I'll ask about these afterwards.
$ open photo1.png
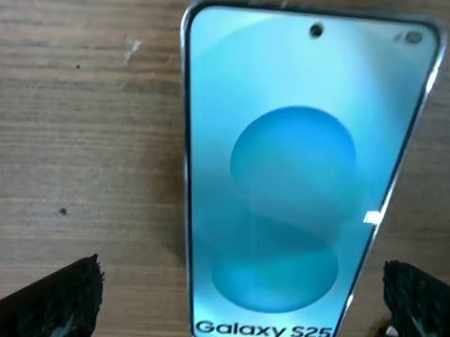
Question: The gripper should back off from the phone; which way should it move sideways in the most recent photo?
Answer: left

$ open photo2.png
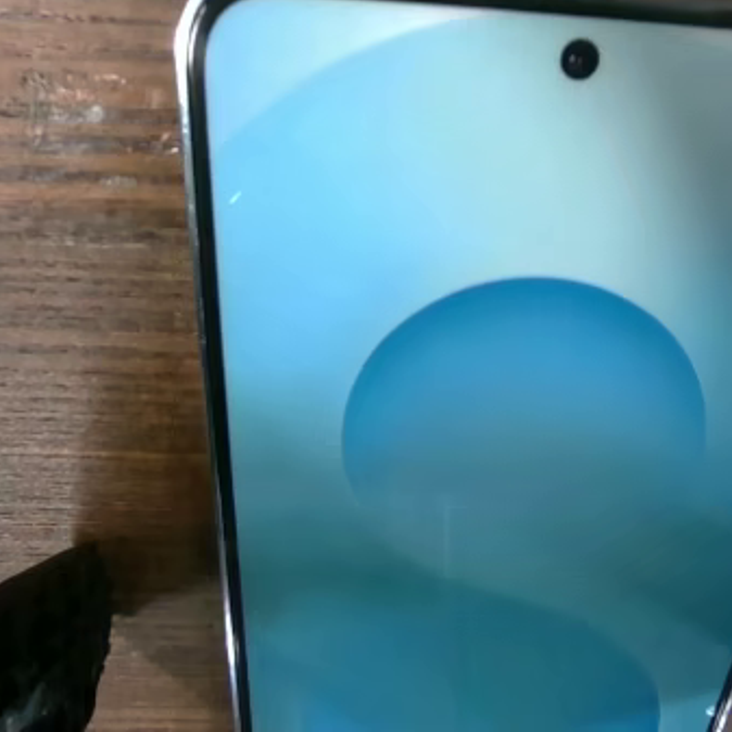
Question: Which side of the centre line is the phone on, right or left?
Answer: right

